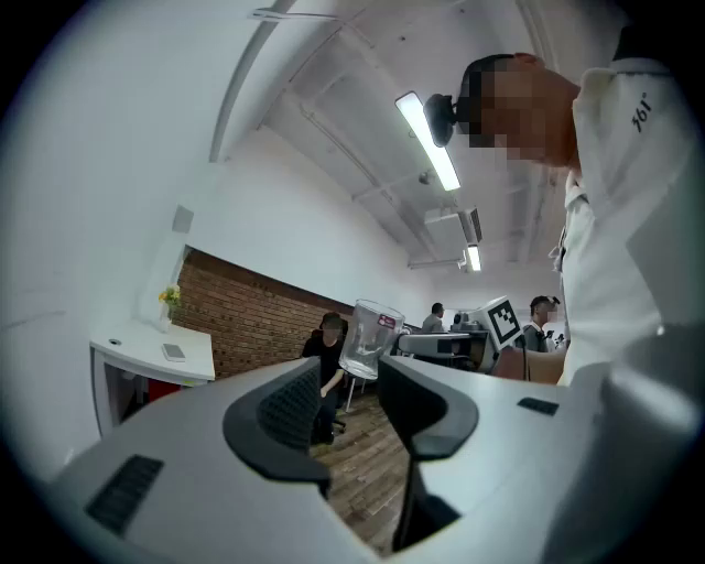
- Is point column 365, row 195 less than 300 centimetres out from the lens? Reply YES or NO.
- YES
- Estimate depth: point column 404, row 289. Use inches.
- 141.2 inches
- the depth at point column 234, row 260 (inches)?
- 51.8 inches
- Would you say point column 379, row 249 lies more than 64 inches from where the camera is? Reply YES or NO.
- YES
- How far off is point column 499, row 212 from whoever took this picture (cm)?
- 225.1 centimetres
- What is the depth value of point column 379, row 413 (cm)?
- 188.1 centimetres
